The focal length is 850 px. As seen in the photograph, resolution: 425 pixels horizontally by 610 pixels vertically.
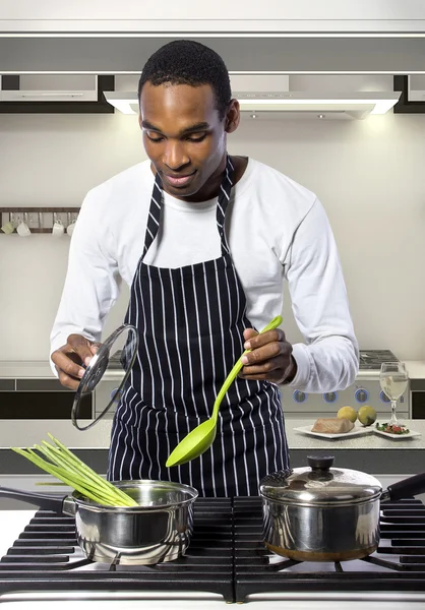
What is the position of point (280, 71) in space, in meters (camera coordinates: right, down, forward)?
(0.21, -0.73, 2.67)

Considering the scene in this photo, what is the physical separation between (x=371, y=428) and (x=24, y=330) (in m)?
2.52

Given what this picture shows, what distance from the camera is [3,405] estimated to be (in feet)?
13.1

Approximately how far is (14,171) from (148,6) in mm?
2229

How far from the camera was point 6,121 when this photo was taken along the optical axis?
179 inches

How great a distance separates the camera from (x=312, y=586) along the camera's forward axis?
1080 millimetres

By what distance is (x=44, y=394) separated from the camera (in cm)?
397

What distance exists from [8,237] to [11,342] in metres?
0.57

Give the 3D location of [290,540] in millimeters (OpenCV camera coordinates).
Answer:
(105, 319, 1152)

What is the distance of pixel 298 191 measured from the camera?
1.89 m

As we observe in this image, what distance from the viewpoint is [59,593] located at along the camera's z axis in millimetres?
1091

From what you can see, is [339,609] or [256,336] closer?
[339,609]

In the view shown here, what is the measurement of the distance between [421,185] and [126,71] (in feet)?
7.57

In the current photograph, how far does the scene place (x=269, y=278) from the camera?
185cm

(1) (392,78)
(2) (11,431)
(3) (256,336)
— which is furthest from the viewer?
(1) (392,78)

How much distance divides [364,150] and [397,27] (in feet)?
6.77

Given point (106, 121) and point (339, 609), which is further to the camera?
point (106, 121)

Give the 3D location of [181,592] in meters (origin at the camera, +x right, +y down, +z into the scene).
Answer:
(-0.04, 0.37, 1.10)

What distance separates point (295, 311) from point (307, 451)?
61cm

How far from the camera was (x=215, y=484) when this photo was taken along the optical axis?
5.77 feet

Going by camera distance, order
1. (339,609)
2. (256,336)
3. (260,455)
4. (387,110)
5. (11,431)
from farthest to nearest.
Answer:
(387,110) > (11,431) > (260,455) > (256,336) > (339,609)

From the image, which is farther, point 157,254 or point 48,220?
point 48,220

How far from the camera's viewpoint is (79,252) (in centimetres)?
191
